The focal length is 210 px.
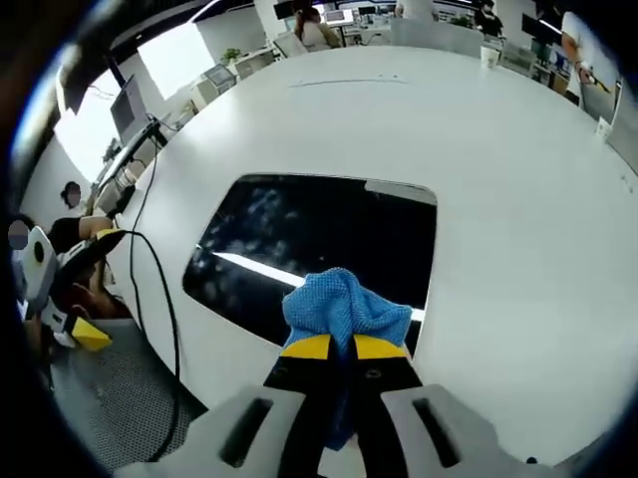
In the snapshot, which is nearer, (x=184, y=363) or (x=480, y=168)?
(x=184, y=363)

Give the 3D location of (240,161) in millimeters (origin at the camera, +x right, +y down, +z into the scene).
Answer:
(-132, -117, 271)

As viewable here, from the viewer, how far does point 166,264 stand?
209mm

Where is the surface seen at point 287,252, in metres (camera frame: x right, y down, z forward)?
(-0.036, 0.009, 0.171)

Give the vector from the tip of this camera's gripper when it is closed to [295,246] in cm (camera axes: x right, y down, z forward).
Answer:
(-4.0, -5.1, 4.5)

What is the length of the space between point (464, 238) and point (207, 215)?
276mm

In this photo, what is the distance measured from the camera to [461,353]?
10.8 centimetres

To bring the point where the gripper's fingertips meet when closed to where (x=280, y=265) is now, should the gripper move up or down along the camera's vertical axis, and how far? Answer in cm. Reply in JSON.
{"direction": "up", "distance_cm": 3.6}

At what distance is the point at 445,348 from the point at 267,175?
24.3cm

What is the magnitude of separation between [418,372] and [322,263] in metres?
0.107

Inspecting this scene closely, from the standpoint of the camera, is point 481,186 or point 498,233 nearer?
point 498,233

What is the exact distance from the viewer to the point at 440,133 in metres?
0.217

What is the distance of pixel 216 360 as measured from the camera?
14.0 cm

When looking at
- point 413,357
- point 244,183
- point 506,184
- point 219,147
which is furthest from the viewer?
point 219,147

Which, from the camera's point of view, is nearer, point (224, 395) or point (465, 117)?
point (224, 395)

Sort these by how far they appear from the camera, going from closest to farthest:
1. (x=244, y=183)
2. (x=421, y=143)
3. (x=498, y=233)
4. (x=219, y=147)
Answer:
(x=498, y=233) < (x=421, y=143) < (x=244, y=183) < (x=219, y=147)

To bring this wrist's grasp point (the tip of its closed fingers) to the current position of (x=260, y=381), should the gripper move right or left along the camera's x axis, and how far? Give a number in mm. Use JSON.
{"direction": "left", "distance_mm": 65}

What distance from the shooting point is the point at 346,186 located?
0.633 feet

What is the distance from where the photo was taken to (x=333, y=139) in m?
0.245

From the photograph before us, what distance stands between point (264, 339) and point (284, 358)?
0.231 feet

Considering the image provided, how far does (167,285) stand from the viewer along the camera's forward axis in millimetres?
192

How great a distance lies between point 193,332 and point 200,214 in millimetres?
150

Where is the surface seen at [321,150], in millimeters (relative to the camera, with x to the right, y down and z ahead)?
(-11, -110, 238)

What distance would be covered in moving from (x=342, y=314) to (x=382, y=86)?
42.2 centimetres

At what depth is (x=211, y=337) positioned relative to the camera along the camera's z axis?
0.152m

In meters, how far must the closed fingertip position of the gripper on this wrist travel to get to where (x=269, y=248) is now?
0.095

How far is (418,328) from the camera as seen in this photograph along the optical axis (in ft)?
0.395
